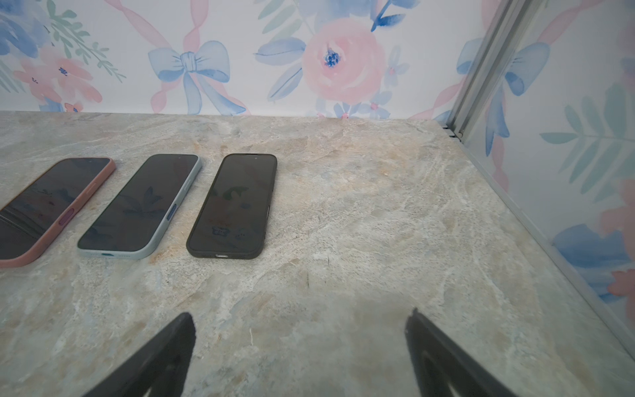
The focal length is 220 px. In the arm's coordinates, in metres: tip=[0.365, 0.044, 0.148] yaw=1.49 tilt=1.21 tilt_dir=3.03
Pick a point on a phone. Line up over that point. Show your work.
Phone: at (126, 232)
Spot straight below the gripper: (285, 371)
Gap right in the image: about -0.183 m
Gap up in the image: about 0.119 m
Image right, in the arm's axes = (cos(yaw), sin(yaw)) = (cos(1.49), sin(1.49)) = (0.081, 0.997)
Image up, in the arm's axes = (-sin(yaw), cos(yaw)) = (-0.997, 0.081)
Move = gap right * image right + gap up * image up = -0.183 * (0.081, 0.997) + 0.119 * (-0.997, 0.081) = (-0.133, -0.173) m
Target = tip + move = (0.365, 0.044) + (-0.133, -0.173) = (0.232, -0.129) m
Length of the move = sqrt((-0.133)^2 + (-0.173)^2) = 0.218 m
Lined up already (within 0.02 m)? 0.218 >= 0.02, so no
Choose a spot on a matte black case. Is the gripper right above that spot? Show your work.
Matte black case: at (201, 254)
Spot straight below the gripper: (285, 371)
Gap right in the image: about -0.095 m
Gap up in the image: about 0.099 m
Image right, in the arm's axes = (cos(yaw), sin(yaw)) = (cos(1.49), sin(1.49)) = (0.081, 0.997)
Image up, in the arm's axes = (-sin(yaw), cos(yaw)) = (-0.997, 0.081)
Move = gap right * image right + gap up * image up = -0.095 * (0.081, 0.997) + 0.099 * (-0.997, 0.081) = (-0.106, -0.087) m
Target = tip + move = (0.365, 0.044) + (-0.106, -0.087) = (0.259, -0.043) m
Length of the move = sqrt((-0.106)^2 + (-0.087)^2) = 0.137 m
Lined up (within 0.02 m)? 0.137 >= 0.02, so no
